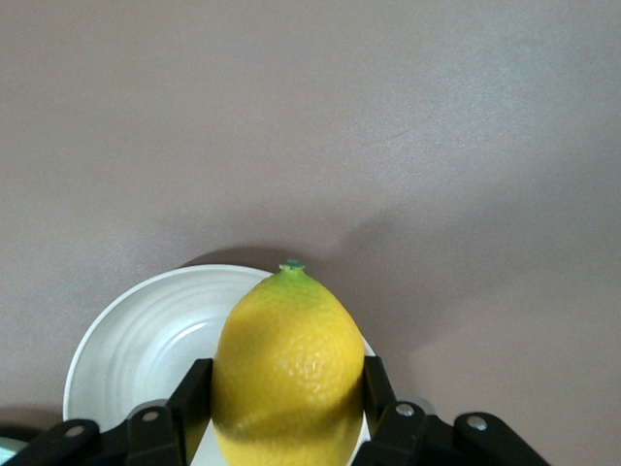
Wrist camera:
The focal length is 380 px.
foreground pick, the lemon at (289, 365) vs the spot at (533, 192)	lemon at (289, 365)
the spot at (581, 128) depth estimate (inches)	8.1
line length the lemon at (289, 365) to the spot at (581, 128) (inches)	8.1
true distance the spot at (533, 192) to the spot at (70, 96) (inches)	10.9
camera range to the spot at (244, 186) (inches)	8.7
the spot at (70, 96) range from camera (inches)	8.8
